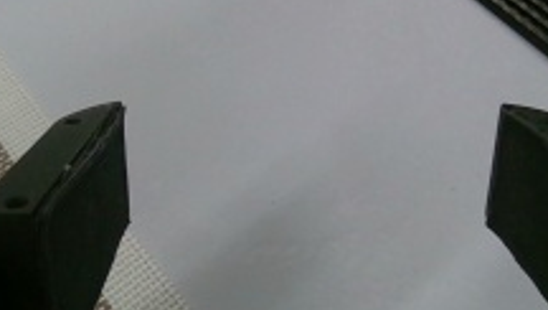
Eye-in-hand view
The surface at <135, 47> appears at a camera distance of 0.175 m.
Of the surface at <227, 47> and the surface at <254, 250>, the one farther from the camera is the surface at <227, 47>.
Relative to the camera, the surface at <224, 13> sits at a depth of 0.182 m.
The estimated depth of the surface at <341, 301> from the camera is 0.144 m.
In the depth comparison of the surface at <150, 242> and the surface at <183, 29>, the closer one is the surface at <150, 242>.
